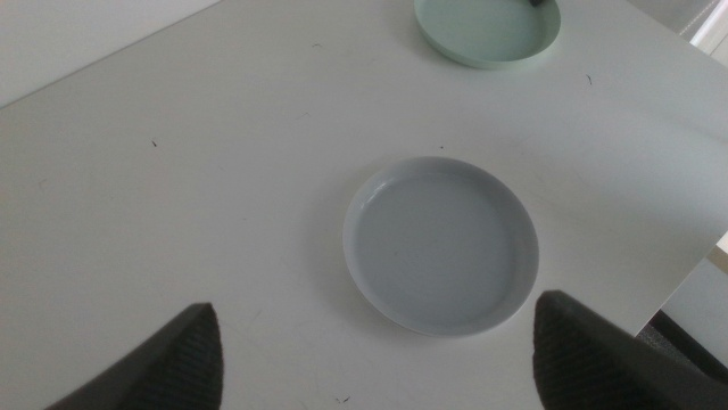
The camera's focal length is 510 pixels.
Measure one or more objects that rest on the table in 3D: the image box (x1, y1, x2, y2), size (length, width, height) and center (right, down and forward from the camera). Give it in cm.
gray plate: [344, 157, 538, 336], [19.0, 17.9, 2.0], [7.2, 3.5, 50.2] cm

